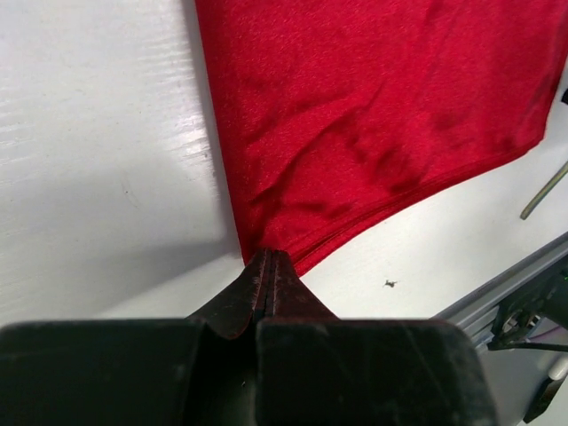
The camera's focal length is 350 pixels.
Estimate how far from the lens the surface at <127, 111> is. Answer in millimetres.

Approx. 111 millimetres.

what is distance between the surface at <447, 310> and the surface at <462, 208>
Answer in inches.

Approx. 4.5 inches.

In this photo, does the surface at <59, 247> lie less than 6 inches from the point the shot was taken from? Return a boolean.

True

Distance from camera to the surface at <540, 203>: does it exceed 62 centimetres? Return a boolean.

False

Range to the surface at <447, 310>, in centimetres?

Approx. 31.5 centimetres.

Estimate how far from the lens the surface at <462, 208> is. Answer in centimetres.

Approx. 25.0 centimetres.

